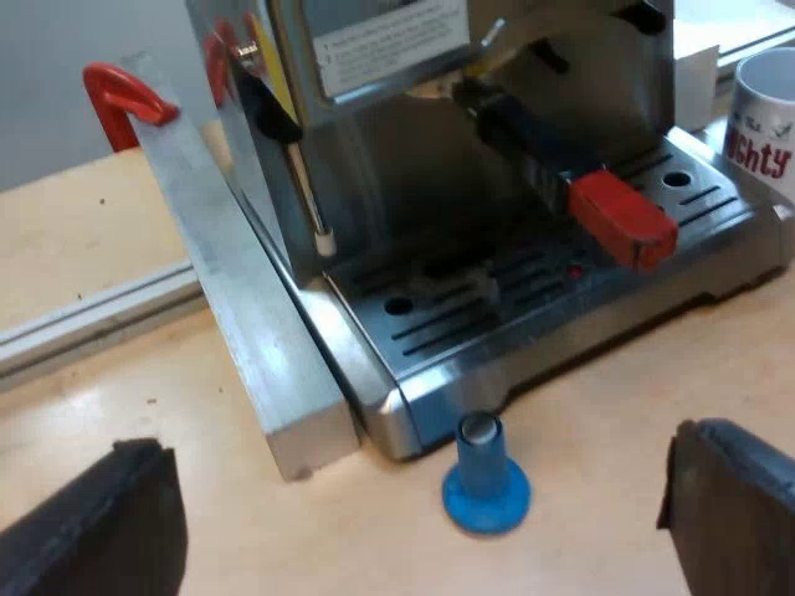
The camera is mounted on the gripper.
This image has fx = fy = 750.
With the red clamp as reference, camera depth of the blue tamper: closer.
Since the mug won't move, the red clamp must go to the right in the image to meet it.
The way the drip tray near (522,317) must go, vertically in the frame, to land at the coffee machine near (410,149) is up.
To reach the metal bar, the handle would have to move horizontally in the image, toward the left.
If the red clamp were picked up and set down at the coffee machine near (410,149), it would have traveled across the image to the right.
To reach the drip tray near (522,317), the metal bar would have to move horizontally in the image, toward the right.
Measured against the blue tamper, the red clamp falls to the left in the image.
